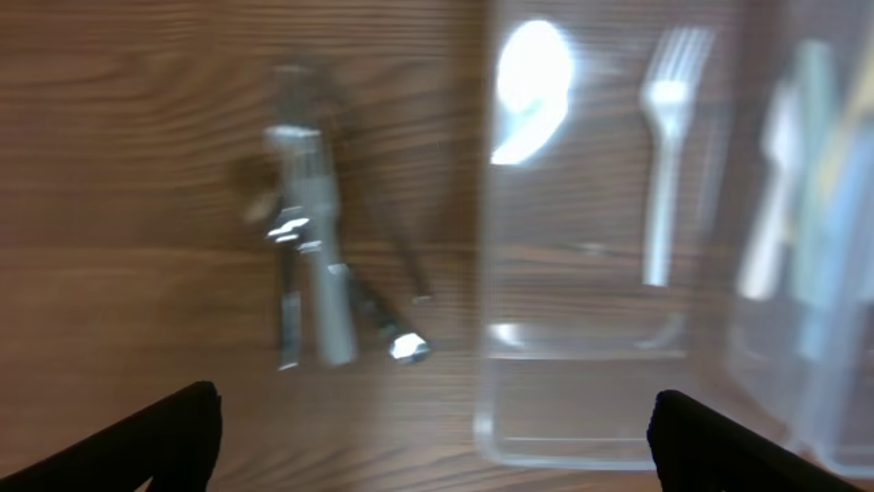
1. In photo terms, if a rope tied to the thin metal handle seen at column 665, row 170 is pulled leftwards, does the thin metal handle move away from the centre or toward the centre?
toward the centre
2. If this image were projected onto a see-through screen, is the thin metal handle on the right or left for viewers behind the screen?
left
